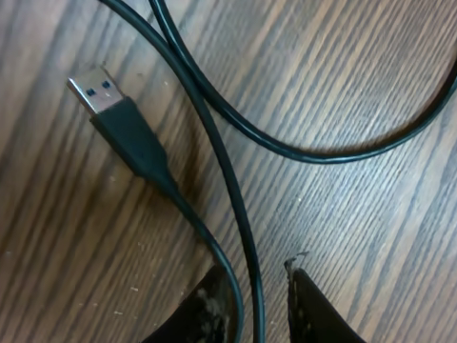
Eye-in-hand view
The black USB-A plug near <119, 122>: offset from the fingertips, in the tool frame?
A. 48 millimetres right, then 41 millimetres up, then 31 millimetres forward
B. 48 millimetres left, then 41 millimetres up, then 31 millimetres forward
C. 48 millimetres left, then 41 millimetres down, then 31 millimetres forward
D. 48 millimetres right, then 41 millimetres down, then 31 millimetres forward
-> B. 48 millimetres left, then 41 millimetres up, then 31 millimetres forward
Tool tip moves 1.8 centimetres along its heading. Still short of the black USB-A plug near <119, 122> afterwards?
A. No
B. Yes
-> B. Yes
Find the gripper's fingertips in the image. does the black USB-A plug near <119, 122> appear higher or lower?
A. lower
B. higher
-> B. higher
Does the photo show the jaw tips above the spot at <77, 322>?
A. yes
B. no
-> A. yes
